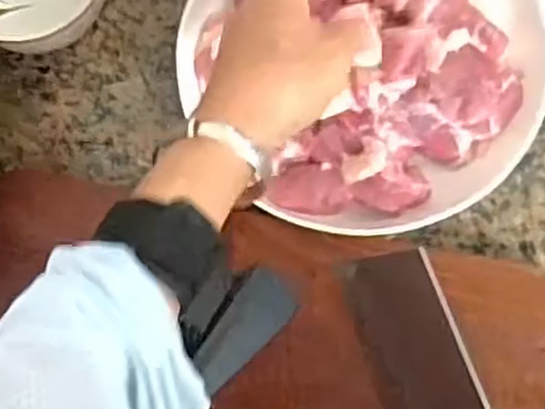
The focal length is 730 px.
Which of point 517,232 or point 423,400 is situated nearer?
point 423,400

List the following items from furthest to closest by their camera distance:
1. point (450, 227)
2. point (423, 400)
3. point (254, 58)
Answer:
point (450, 227) > point (423, 400) > point (254, 58)

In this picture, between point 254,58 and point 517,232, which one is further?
point 517,232

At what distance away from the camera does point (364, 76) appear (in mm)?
477

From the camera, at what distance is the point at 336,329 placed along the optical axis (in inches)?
18.61

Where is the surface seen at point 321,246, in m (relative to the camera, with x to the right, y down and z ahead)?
(0.029, 0.027, 0.474)

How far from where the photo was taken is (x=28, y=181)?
1.627 ft

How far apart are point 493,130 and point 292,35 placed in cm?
20.8

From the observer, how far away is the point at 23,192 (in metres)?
0.49

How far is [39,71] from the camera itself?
508 mm

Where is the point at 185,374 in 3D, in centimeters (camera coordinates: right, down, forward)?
(-3.4, 6.6, 27.8)

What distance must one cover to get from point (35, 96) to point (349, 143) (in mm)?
220

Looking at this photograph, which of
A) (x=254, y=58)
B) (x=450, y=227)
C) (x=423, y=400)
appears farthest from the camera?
(x=450, y=227)

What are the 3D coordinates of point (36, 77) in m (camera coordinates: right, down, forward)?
(-0.168, -0.091, 0.506)

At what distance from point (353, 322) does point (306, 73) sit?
195 millimetres

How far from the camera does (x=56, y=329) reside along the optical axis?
0.24 meters

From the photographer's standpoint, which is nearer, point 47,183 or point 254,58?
point 254,58

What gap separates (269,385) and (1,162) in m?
0.24

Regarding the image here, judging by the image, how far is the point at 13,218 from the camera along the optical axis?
49.3cm

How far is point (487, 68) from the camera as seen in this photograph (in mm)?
481

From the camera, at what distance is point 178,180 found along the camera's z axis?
29.8 cm

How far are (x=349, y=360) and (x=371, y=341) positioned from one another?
1.8cm
